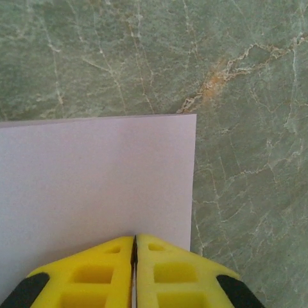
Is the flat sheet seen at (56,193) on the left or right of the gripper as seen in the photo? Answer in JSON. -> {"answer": "left"}
